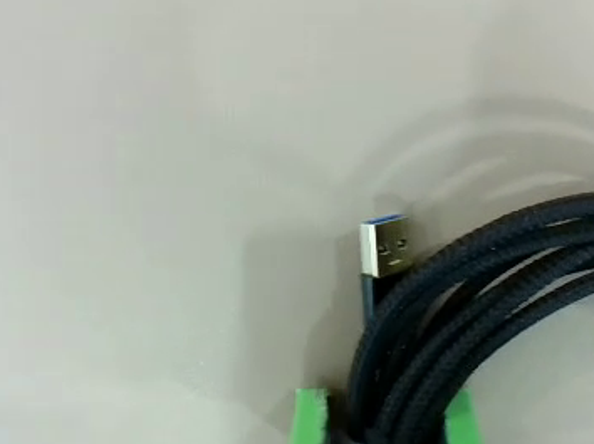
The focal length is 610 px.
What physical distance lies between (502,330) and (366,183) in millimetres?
47

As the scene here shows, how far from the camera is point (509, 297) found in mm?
128

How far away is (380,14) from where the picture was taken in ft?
0.455

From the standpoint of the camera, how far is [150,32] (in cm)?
14.7

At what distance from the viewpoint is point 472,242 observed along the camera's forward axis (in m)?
0.125

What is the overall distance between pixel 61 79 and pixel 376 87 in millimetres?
82

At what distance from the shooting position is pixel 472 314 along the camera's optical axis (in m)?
0.130

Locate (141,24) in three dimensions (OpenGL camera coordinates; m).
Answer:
(-0.040, 0.050, -0.147)

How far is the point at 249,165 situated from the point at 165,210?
25 millimetres

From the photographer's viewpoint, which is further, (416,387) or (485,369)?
(485,369)

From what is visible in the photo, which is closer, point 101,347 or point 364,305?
point 364,305

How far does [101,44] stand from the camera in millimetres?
150

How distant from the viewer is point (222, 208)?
15.3 cm

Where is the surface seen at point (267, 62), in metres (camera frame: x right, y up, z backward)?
(-0.007, 0.038, -0.145)

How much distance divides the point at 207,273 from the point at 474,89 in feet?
0.264

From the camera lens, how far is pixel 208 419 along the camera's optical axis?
164 millimetres
